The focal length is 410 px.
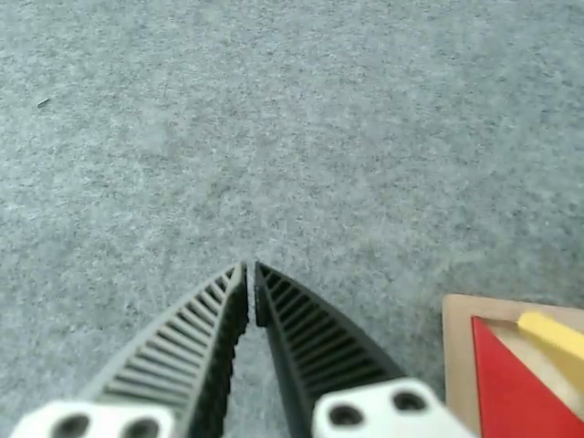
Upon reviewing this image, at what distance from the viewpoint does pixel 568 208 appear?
0.709 feet

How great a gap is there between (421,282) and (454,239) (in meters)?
0.031

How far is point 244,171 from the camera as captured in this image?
235 millimetres

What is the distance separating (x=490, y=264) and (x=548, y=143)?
0.095 metres

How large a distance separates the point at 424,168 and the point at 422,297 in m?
0.079

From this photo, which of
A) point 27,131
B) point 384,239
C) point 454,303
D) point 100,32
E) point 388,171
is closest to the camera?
point 454,303

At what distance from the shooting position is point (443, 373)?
17.3 cm

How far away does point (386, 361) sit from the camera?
0.085 metres

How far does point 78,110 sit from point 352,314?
21.2 centimetres

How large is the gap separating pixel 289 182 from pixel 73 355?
13.3 centimetres

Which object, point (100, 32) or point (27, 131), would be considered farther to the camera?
point (100, 32)

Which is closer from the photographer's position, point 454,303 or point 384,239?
point 454,303

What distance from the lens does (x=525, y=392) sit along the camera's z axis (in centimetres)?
15.7

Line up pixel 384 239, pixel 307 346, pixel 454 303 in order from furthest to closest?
pixel 384 239
pixel 454 303
pixel 307 346

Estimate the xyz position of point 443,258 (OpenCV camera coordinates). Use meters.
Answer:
(0.075, 0.019, 0.202)

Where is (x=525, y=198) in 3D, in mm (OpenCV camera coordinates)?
(125, -12, 220)

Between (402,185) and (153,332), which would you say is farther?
(402,185)

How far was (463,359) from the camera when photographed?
167mm

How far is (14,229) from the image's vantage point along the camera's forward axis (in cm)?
21.7

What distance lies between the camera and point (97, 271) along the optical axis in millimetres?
202

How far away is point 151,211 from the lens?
8.69 inches

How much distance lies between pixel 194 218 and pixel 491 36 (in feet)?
0.814

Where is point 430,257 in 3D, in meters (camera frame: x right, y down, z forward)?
(0.068, 0.018, 0.203)
